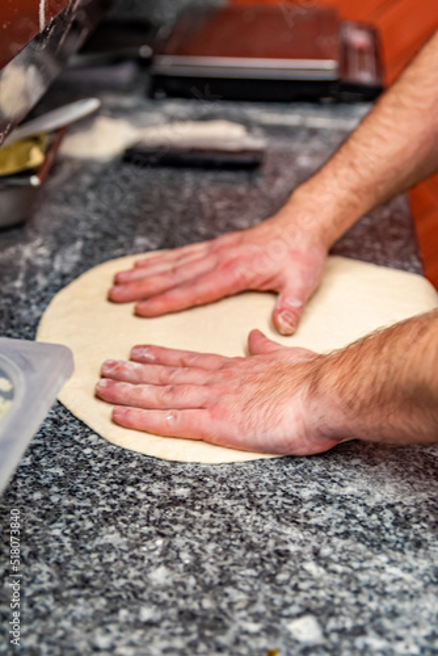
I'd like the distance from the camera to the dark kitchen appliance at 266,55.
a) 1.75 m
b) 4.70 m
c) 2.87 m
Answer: a)
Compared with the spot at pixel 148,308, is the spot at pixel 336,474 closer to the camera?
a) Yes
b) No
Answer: a)
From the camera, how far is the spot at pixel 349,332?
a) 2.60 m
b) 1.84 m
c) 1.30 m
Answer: c)
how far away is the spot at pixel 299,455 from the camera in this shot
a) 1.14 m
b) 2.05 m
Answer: a)
